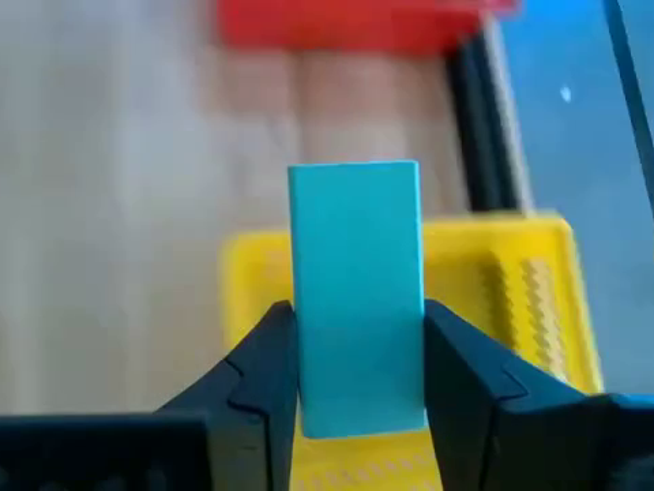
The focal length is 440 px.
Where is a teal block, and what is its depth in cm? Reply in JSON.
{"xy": [353, 199], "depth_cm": 9.0}
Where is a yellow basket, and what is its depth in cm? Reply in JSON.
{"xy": [502, 268], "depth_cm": 22.8}
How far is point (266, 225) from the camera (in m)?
0.224
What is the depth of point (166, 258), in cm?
20.9
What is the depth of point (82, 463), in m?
0.037
